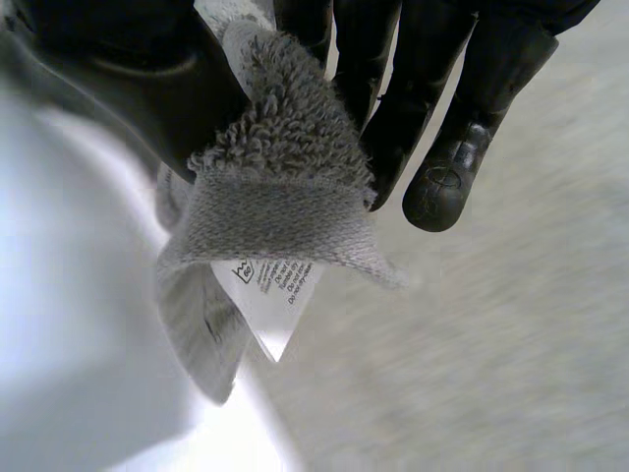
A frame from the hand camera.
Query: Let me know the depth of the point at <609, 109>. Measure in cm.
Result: 50.2
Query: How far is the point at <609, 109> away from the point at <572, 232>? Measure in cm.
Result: 16.9
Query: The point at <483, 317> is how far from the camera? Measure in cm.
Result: 51.4
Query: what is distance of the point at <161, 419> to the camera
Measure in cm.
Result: 41.3
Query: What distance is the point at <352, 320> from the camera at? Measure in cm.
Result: 55.6
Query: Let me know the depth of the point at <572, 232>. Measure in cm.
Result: 49.8
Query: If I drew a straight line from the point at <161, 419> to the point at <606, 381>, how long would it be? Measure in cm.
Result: 52.6
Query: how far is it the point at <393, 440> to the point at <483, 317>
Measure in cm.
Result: 20.6
